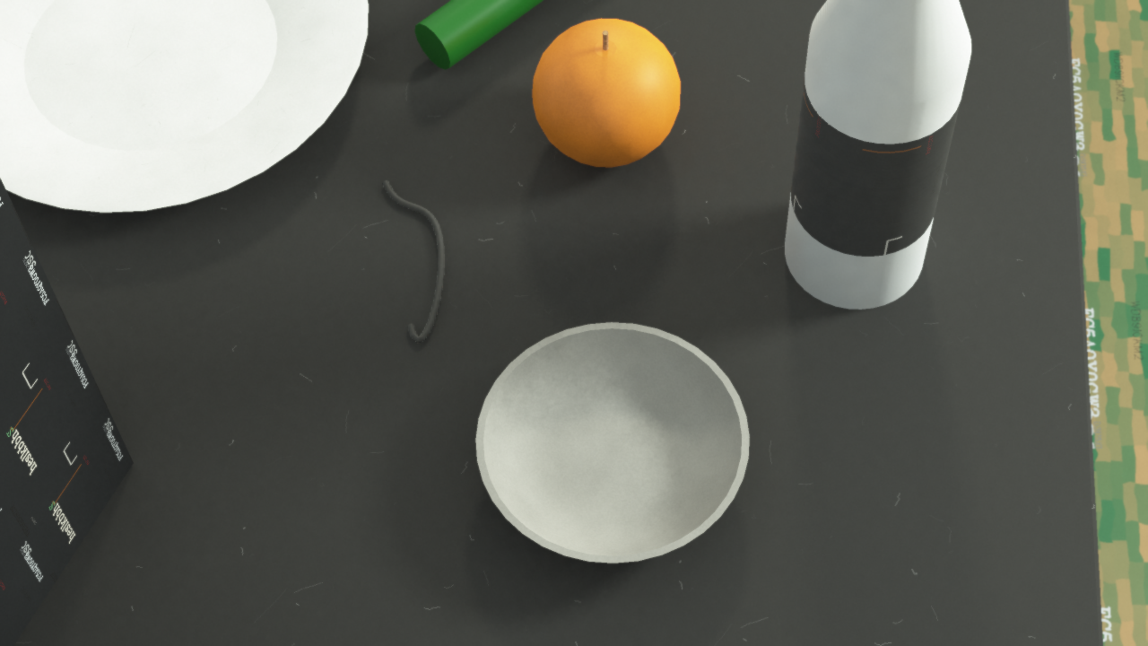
the spot at pixel 410,614 distance from the bowl at 613,442 (inches):
4.2
real distance the spot at pixel 458,13 to the spot at pixel 332,104 (inches):
2.9
depth to the bowl at 613,442 (inches):
30.7
the spot at pixel 410,614 range from camera (inches):
29.4
3D dist the spot at pixel 210,536 to the spot at pixel 378,157 (inches):
7.7
